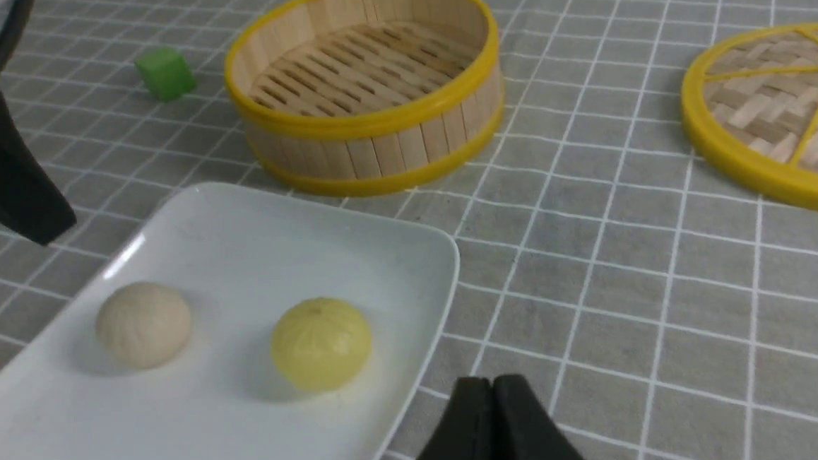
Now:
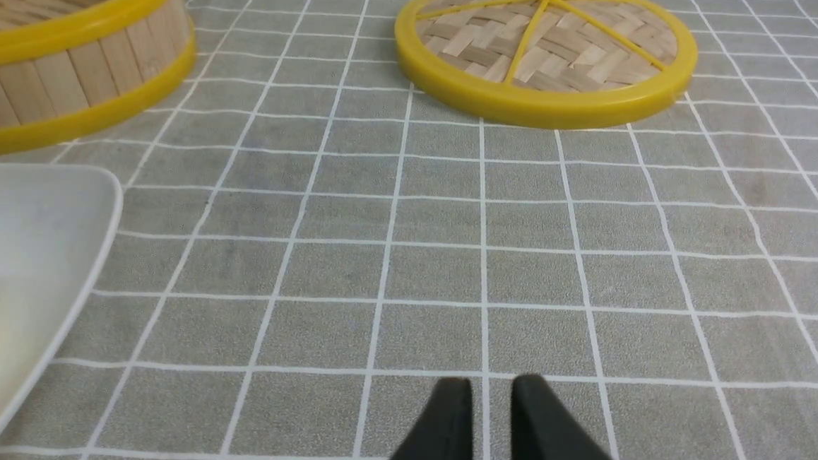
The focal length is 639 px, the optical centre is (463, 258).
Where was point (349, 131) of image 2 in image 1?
[630, 198]
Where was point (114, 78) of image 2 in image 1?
[447, 141]
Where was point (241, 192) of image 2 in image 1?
[540, 254]
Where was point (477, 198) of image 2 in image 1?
[749, 287]
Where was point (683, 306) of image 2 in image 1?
out of view
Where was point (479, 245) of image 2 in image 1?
[749, 340]
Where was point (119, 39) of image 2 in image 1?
[455, 112]
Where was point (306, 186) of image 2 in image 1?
[592, 254]
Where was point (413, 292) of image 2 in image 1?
[683, 377]
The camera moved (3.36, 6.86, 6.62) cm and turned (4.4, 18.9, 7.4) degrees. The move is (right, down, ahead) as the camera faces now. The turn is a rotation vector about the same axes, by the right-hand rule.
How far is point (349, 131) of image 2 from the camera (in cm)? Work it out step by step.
Same point in image 1: (630, 198)
Lens distortion: small
With the camera's turn undone = (630, 198) rotated by (-4.4, -18.9, -7.4) degrees = (410, 242)
Shift in y = 242 - 131 = 111 px
Pixels from centre = 242 - 258 = -16 px
Depth = (focal length × move down - pixels from centre × move ahead) / shift = (639 × 6.86 - (-16) × 6.62) / 111 = (4383.54 - (-105.92)) / 111 = 4489.46 / 111 = 40.4 cm
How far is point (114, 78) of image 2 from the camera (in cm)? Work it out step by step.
Same point in image 1: (447, 141)
Lens distortion: small
With the camera's turn undone = (447, 141) rotated by (-4.4, -18.9, -7.4) degrees = (215, 203)
Shift in y = 203 - 78 = 125 px
Pixels from centre = 203 - 258 = -55 px
Depth = (focal length × move down - pixels from centre × move ahead) / shift = (639 × 6.86 - (-55) × 6.62) / 125 = (4383.54 - (-364.1)) / 125 = 4747.64 / 125 = 38.0 cm
